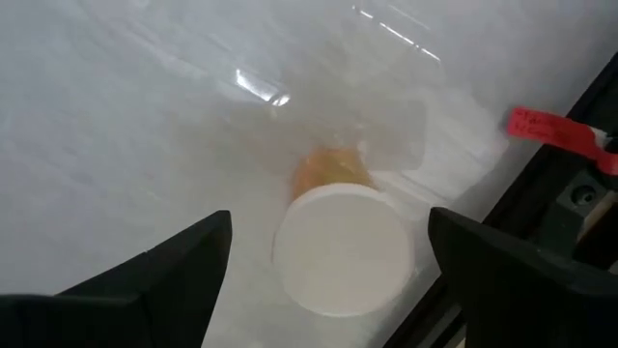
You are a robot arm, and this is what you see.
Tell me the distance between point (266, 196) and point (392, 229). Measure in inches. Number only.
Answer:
3.8
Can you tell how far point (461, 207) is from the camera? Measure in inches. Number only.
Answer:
6.2
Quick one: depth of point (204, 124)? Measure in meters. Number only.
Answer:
0.157
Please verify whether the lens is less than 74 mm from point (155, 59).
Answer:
No.
